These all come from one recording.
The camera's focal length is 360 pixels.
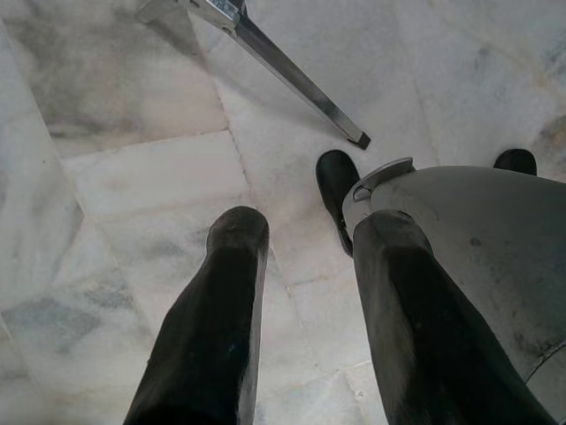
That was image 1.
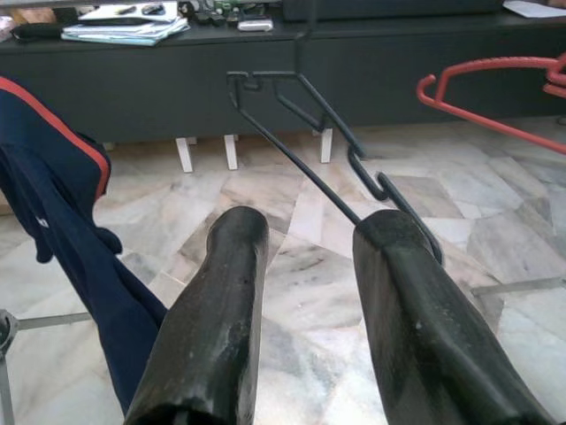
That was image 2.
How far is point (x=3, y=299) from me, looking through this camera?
93.2 centimeters
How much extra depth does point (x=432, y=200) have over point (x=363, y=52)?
17.6 centimeters
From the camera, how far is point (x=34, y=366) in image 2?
80.3 centimeters
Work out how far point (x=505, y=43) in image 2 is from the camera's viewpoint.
105.8 centimeters
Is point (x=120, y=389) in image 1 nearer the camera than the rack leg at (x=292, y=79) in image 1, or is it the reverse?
the rack leg at (x=292, y=79) in image 1
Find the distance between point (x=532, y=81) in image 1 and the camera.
54.5 centimeters
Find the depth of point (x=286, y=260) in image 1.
60.0 centimeters
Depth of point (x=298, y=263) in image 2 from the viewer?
100.0 centimeters
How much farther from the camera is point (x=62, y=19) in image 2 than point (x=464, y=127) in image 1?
49.9 centimeters
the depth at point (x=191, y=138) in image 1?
56.8 centimeters
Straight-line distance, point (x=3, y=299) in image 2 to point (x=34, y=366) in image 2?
25.1 centimeters
